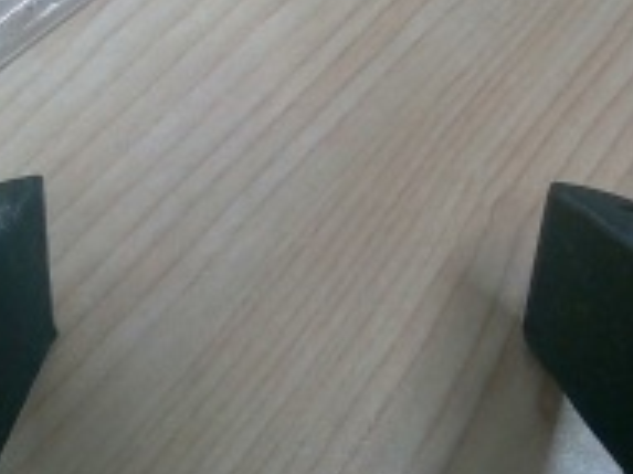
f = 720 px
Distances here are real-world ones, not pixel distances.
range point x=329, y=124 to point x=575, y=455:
2.4 inches.
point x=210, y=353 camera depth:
4.1 inches.
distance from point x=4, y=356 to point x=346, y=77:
3.0 inches.
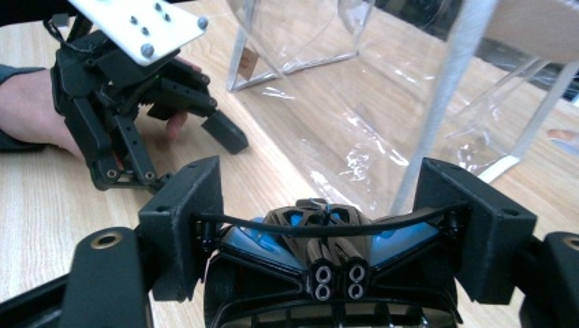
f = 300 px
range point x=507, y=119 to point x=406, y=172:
10.8 inches.
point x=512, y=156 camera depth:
11.7 inches.
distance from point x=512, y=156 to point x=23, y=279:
16.4 inches.
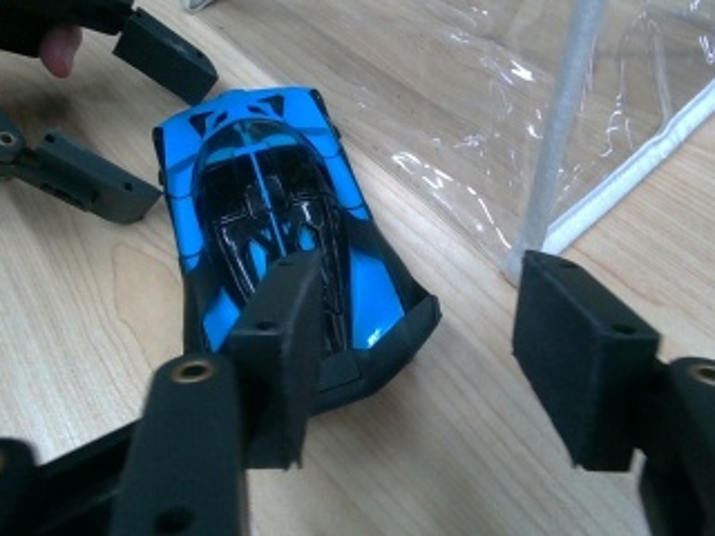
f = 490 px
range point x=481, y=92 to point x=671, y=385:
7.5 inches.
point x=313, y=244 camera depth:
6.0 inches.
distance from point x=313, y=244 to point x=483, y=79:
5.4 inches.
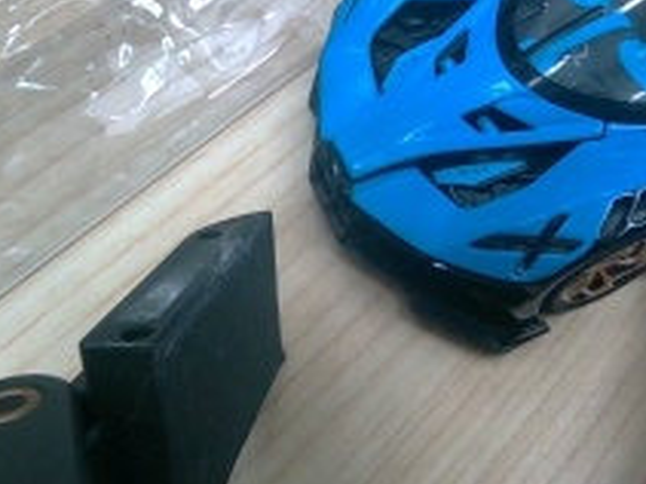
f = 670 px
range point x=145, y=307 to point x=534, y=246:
2.1 inches.
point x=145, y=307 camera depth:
2.8 inches.
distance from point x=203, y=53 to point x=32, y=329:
2.4 inches.
